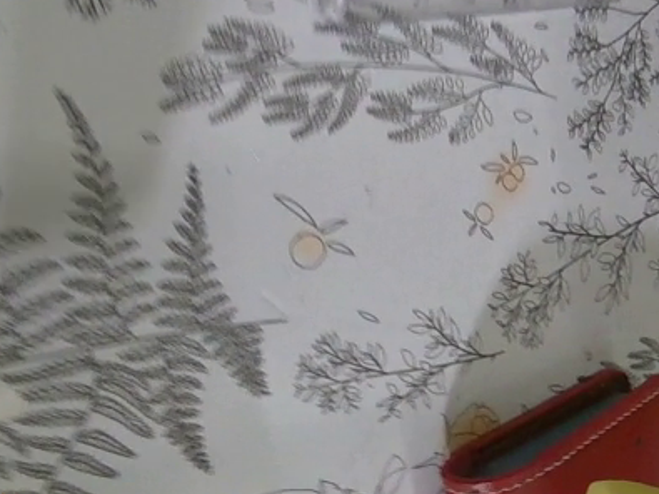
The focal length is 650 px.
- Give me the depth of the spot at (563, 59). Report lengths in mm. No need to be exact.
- Approximately 189mm
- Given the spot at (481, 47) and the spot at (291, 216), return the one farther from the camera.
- The spot at (481, 47)
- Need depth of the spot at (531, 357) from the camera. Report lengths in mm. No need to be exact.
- Approximately 174mm
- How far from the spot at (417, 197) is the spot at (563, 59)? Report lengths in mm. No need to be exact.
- Approximately 67mm
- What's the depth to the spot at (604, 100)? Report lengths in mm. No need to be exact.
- Approximately 197mm
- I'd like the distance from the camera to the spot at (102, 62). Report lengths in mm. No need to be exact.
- Approximately 125mm
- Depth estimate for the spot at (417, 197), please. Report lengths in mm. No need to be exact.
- Approximately 160mm
